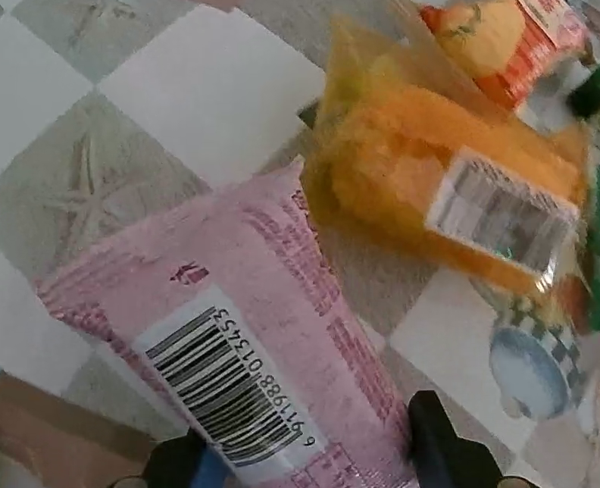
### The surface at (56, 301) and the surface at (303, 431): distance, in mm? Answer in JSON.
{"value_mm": 57}

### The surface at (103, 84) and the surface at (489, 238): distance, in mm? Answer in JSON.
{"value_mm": 137}

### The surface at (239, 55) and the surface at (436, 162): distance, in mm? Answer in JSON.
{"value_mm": 88}

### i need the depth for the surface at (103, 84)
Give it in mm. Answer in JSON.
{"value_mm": 149}

